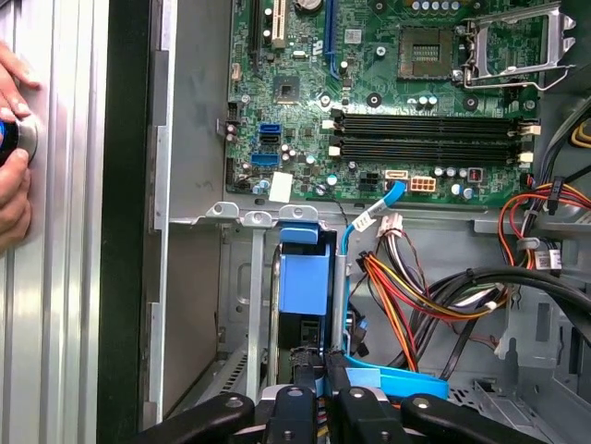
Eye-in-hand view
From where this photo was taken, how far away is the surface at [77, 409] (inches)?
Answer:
~13.9in.
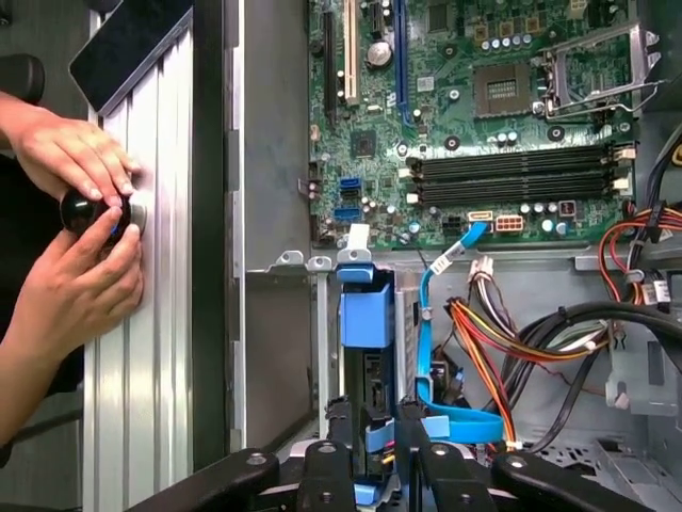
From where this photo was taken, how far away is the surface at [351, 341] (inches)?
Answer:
~8.2in.
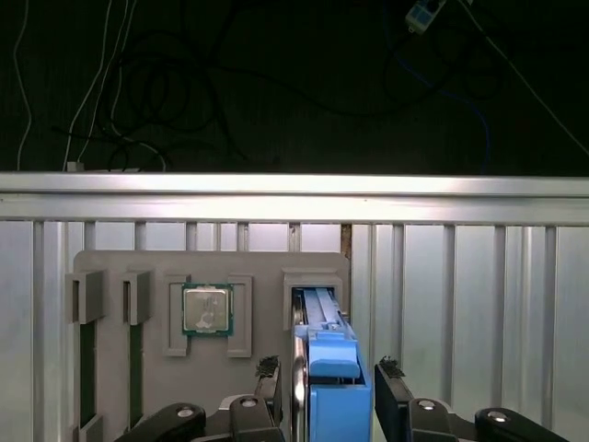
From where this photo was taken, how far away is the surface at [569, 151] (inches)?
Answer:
~43.8in.
